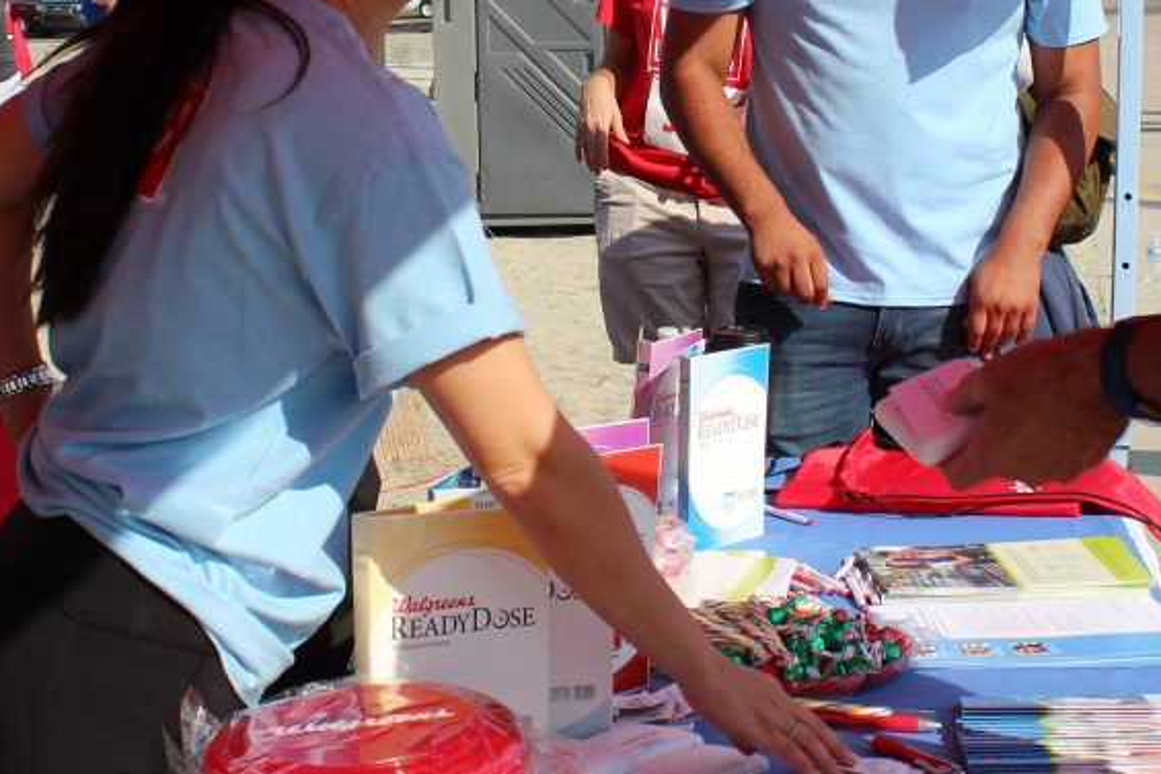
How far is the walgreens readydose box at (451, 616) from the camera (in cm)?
196.2
